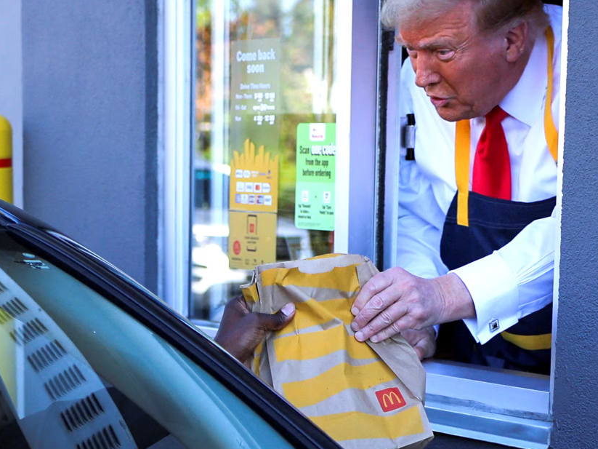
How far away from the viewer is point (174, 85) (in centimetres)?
394

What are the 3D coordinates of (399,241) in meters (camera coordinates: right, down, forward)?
(0.39, 0.07, 3.56)

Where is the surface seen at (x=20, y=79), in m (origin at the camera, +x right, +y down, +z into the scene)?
(-1.52, -0.79, 5.00)

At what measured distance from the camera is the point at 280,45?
12.3ft

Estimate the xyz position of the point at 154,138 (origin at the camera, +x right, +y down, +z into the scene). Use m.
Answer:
(-0.62, -0.37, 3.93)

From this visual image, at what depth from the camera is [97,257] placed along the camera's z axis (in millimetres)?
1654

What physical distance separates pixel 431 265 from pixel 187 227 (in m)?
1.13

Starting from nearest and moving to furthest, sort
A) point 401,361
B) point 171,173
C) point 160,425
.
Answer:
point 160,425 < point 401,361 < point 171,173

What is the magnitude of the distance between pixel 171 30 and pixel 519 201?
1.67 metres

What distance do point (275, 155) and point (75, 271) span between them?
7.38 feet

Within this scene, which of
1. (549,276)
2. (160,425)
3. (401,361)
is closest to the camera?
(160,425)

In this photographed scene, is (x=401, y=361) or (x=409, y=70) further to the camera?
(x=409, y=70)

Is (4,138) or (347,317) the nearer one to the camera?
(347,317)

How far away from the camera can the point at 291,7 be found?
3.70 m

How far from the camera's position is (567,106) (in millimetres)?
2818

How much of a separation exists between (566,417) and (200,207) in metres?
1.85

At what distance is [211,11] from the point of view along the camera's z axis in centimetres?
394

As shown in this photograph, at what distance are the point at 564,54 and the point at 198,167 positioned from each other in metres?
1.75

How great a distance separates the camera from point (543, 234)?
3074mm

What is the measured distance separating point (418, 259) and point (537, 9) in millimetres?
1014

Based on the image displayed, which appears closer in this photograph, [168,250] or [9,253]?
[9,253]

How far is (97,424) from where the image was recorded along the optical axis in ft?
5.52

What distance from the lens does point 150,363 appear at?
1.55 meters
